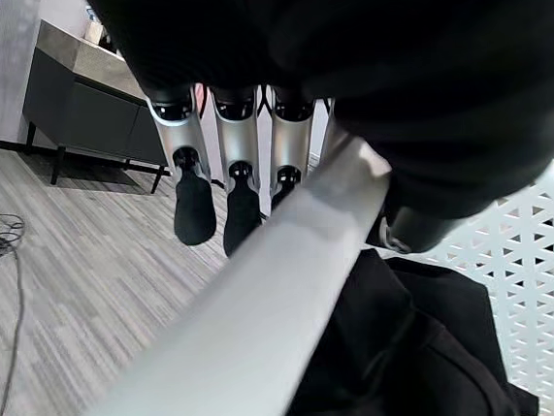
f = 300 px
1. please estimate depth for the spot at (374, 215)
About 8.6 cm from the camera.
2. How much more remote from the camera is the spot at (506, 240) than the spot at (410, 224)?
Around 11.7 cm, I think.
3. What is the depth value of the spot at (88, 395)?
I'd say 76.8 cm.
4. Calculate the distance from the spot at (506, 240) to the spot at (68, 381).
Roughly 102.0 cm in a straight line.
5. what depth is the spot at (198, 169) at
Estimated at 13.2 cm.
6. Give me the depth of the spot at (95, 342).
About 89.4 cm.
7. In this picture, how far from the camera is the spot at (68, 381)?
Estimated at 77.7 cm.
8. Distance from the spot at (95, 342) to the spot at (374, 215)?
Estimated: 107.8 cm.
